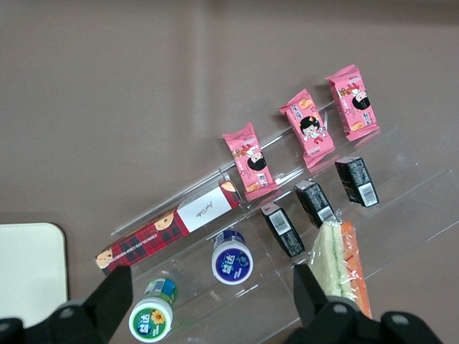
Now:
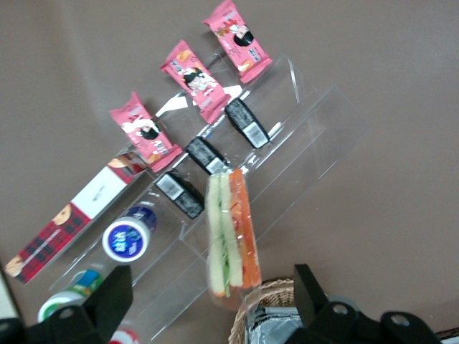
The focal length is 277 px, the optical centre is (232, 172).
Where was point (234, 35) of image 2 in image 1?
[354, 98]
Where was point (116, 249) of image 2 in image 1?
[223, 270]
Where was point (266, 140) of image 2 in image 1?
[376, 201]
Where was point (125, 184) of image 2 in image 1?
[230, 207]
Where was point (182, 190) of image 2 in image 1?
[290, 228]
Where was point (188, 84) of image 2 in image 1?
[302, 130]
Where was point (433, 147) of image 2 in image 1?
out of view
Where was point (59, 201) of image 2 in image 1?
[140, 202]
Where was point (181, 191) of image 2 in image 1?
[289, 229]
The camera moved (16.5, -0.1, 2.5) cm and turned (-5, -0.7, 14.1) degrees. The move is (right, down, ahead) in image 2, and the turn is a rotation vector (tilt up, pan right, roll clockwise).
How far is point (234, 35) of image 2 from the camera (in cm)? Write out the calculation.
Same point in image 1: (354, 98)
Lens distortion: small
Without the rotation = (354, 98) rotated by (5, 0.7, -14.1) degrees = (336, 42)
Parallax in x = 336 − 234 = 102 px
Pixels from centre = 336 − 232 = 104 px
Depth = (focal length × move right − pixels from centre × move ahead) ÷ parallax = (277 × 16.5 − 104 × 2.5) ÷ 102 = (4570.5 − 260) ÷ 102 = 4310.5 ÷ 102 = 42.3 cm
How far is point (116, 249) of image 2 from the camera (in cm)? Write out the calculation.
Same point in image 1: (223, 270)
Lens distortion: small
Without the rotation = (223, 270) rotated by (5, 0.7, -14.1) degrees = (247, 243)
Parallax in x = 247 − 116 = 131 px
Pixels from centre = 247 − 232 = 15 px
Depth = (focal length × move right − pixels from centre × move ahead) ÷ parallax = (277 × 16.5 − 15 × 2.5) ÷ 131 = (4570.5 − 37.5) ÷ 131 = 4533 ÷ 131 = 34.6 cm
